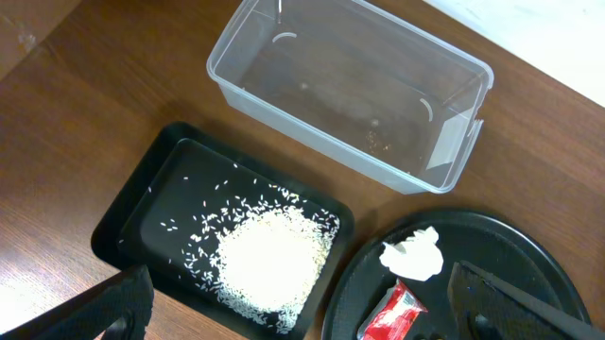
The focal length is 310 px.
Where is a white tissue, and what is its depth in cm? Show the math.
Position in the image: (412, 258)
Opposite edges: (388, 268), (438, 249)
Size in the image = sqrt((438 - 388)^2 + (268 - 249)^2) = 53 px
True size: about 6.6 cm
Distance from the camera = focal length * true size / size in the image = 310 * 6.6 / 53 = 38.6 cm
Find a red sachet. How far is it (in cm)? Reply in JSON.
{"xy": [388, 324], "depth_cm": 38.3}
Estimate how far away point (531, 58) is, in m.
0.505
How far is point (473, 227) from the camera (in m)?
0.433
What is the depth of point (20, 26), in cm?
40.0
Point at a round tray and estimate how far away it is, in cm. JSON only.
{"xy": [479, 240], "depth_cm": 43.2}
